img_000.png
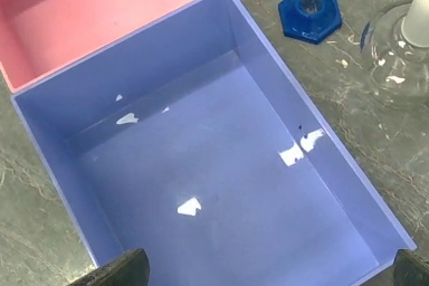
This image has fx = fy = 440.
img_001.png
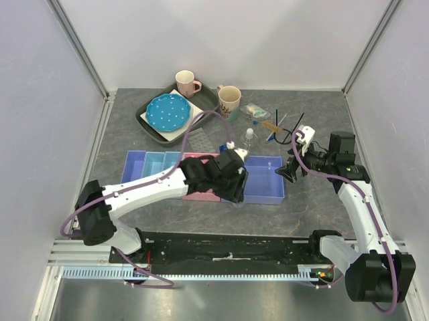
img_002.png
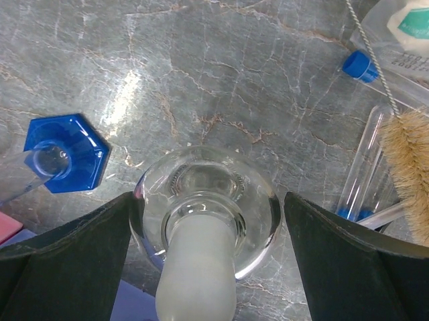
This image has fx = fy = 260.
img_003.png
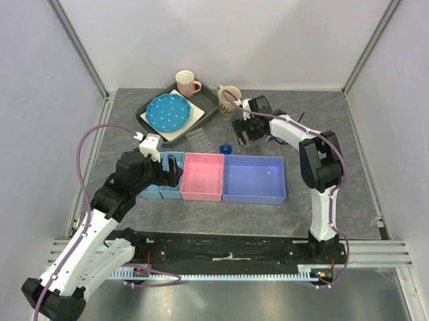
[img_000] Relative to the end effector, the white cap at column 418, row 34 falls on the right.
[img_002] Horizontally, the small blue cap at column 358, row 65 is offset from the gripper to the right.
